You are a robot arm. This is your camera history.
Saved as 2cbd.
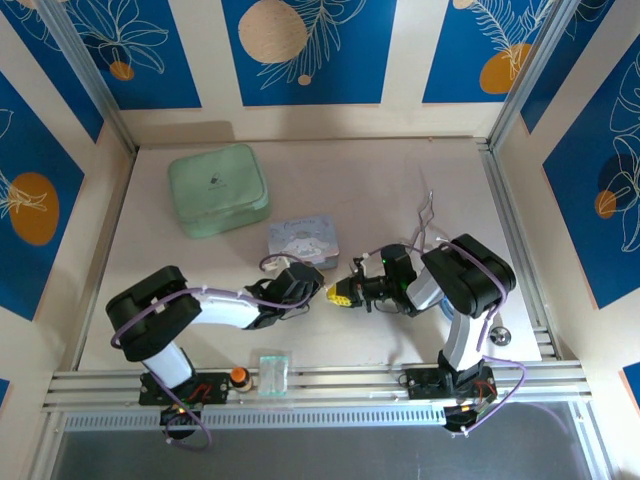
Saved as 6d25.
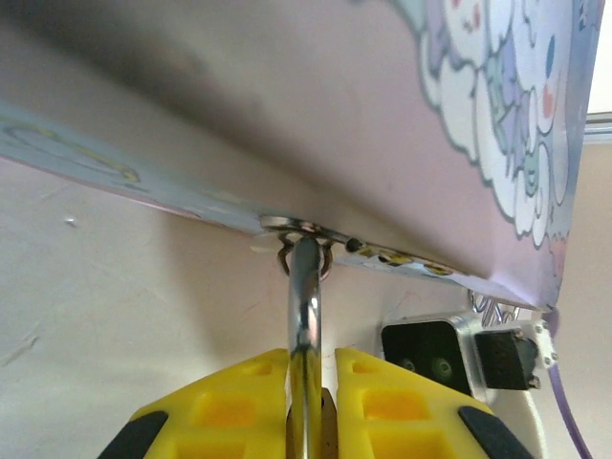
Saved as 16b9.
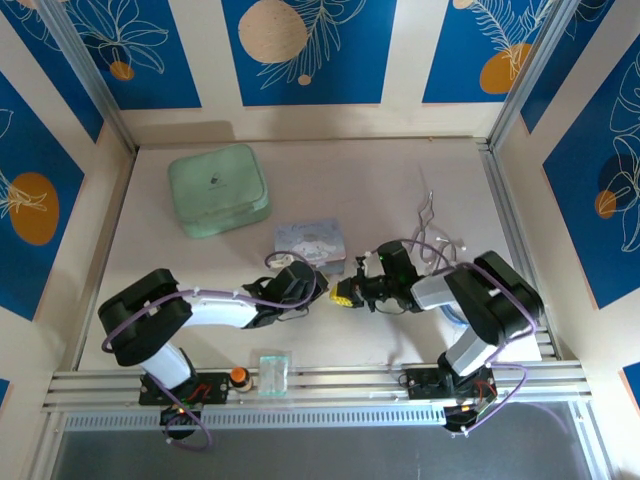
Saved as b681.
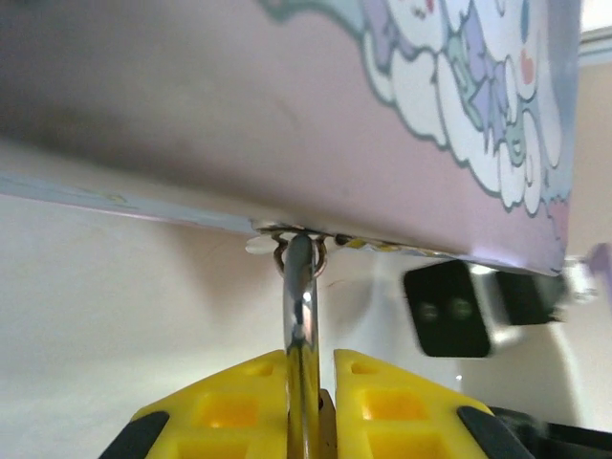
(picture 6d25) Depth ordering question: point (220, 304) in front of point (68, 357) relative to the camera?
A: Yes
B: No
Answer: B
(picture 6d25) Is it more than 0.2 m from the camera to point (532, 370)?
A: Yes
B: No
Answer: B
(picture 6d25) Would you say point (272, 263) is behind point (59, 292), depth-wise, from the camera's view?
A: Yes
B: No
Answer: A
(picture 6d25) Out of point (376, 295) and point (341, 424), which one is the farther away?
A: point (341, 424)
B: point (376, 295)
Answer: B
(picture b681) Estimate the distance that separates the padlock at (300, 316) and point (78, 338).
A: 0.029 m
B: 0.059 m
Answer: B
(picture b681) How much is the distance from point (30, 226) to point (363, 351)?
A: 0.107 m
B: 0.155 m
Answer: B
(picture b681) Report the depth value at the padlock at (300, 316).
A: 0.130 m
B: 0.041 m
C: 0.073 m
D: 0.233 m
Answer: C
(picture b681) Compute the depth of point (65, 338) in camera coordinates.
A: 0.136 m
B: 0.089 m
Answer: B
